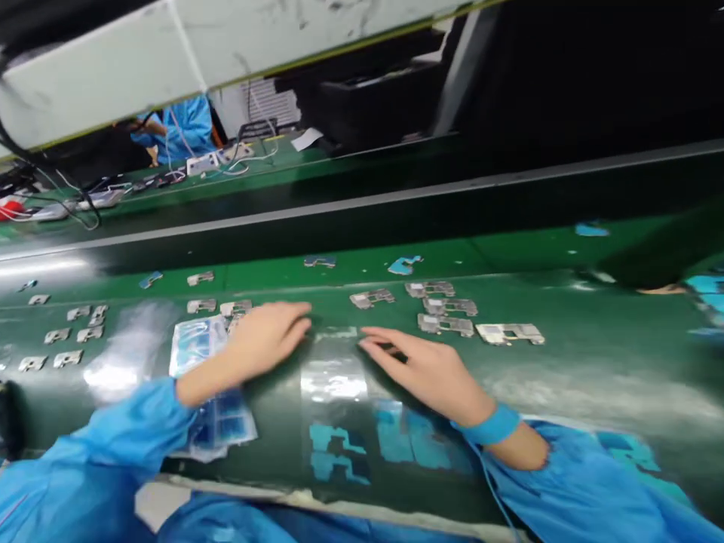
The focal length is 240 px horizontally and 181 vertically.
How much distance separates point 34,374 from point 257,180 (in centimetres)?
99.0

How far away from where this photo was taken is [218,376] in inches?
9.99

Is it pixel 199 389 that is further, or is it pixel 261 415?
pixel 261 415

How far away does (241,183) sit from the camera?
82.0cm

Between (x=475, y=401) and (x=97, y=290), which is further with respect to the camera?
(x=97, y=290)

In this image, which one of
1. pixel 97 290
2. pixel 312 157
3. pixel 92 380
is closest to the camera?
pixel 92 380

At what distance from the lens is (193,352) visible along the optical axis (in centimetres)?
35.3

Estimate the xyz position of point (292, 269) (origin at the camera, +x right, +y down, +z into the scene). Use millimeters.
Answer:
(-140, -7, 523)

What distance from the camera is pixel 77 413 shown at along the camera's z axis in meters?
0.254

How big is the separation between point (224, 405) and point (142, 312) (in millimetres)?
328

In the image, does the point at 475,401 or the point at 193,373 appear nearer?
the point at 193,373

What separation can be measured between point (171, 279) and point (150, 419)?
42.1 cm

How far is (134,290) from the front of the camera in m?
0.444

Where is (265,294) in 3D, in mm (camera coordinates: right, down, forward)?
(-183, 62, 472)

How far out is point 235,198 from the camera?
1.192 meters

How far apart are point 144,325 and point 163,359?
123 millimetres

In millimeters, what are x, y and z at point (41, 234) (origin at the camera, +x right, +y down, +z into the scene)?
(-1559, -275, 688)

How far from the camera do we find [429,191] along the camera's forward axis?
2.342 ft

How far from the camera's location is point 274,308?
33.6cm

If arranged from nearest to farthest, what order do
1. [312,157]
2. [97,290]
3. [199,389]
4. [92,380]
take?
[199,389], [92,380], [97,290], [312,157]

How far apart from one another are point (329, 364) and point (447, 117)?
955 mm

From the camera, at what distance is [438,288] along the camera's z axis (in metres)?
0.515

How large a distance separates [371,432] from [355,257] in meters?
0.384
